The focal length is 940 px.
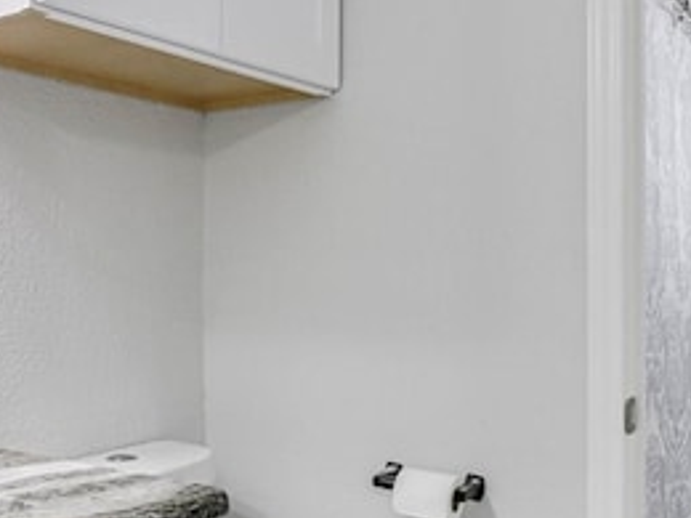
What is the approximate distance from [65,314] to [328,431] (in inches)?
21.4

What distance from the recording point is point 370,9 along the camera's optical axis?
1.75 m

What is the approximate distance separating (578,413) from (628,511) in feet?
0.54

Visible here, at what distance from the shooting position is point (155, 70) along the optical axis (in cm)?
154

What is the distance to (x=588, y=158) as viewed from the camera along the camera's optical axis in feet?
5.09

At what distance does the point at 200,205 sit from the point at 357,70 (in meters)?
0.41

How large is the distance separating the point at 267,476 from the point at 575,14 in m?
0.99

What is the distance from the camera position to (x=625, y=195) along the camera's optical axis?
1.54 metres

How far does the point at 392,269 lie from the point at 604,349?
0.38 metres

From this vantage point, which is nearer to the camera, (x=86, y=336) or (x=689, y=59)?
(x=86, y=336)

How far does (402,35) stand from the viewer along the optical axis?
1.72m

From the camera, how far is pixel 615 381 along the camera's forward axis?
1.52 meters

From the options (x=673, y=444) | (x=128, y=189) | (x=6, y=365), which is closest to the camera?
(x=6, y=365)

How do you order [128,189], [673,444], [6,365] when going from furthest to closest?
1. [673,444]
2. [128,189]
3. [6,365]

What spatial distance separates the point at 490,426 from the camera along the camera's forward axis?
5.32 feet

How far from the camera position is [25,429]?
58.0 inches

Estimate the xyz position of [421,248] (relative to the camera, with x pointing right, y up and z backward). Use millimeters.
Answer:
(125, 17, -1691)

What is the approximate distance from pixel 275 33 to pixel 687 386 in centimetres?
136

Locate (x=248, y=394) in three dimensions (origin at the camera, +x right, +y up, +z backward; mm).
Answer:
(-195, -270, -1852)

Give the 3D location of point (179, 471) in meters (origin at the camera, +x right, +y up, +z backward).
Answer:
(-0.28, -0.36, -1.55)

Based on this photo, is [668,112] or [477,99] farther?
[668,112]

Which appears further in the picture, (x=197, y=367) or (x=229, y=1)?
(x=197, y=367)

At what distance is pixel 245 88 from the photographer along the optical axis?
1.71 m
